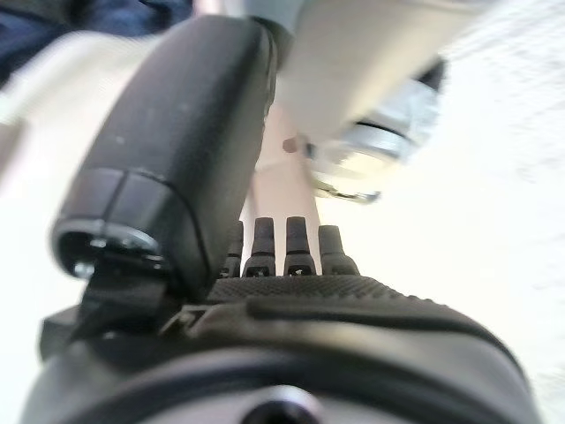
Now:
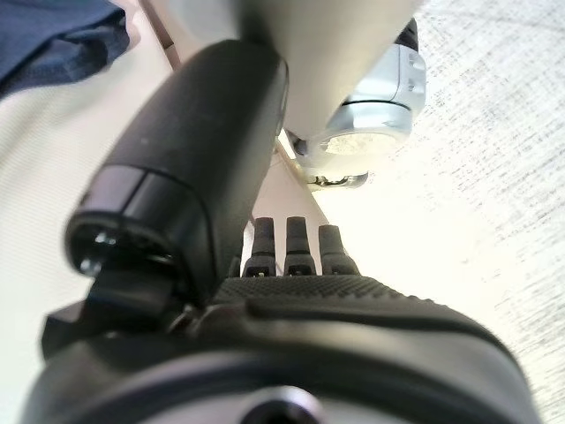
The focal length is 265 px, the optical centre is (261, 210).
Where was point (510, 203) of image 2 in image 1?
[504, 264]
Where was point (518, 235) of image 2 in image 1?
[502, 297]
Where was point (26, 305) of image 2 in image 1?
[21, 218]
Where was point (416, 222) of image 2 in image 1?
[406, 255]
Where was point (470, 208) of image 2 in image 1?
[463, 258]
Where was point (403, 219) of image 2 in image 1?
[395, 249]
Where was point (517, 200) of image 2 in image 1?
[512, 262]
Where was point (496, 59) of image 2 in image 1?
[533, 119]
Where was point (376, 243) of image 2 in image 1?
[362, 264]
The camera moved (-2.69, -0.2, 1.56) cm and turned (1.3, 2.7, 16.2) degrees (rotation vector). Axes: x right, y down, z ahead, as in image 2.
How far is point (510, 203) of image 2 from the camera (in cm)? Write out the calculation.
Match in image 1: (504, 264)
Lens distortion: small
Corrected for the turn = (504, 264) rotated by (-1.3, -2.7, -16.2) degrees = (488, 202)
Disparity in x = 488 - 510 = -22 px
Pixels from centre = 488 - 261 = 227 px
Depth = (focal length * move right - pixels from centre * move ahead) / disparity = (265 * (-2.69) - 227 * 1.56) / (-22) = (-712.85 - 354.12) / (-22) = -1066.97 / (-22) = 48.5 cm
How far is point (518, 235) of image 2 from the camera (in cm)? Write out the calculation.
Match in image 1: (502, 297)
Lens distortion: small
Corrected for the turn = (502, 297) rotated by (-1.3, -2.7, -16.2) degrees = (496, 233)
Disparity in x = 496 - 518 = -22 px
Pixels from centre = 496 - 261 = 235 px
Depth = (focal length * move right - pixels from centre * move ahead) / disparity = (265 * (-2.69) - 235 * 1.56) / (-22) = (-712.85 - 366.6) / (-22) = -1079.45 / (-22) = 49.1 cm
